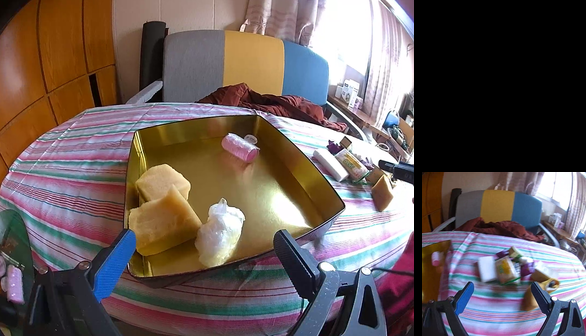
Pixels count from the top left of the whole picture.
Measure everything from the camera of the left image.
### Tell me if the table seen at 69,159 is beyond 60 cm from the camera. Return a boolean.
False

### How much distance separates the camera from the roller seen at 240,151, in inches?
Around 11.5 in.

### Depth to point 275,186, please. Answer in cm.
Around 26.3 cm.

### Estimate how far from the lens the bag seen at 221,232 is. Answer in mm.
Around 154 mm.

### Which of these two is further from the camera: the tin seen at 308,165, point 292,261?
The tin seen at 308,165.

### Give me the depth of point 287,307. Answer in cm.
Around 12.2 cm.

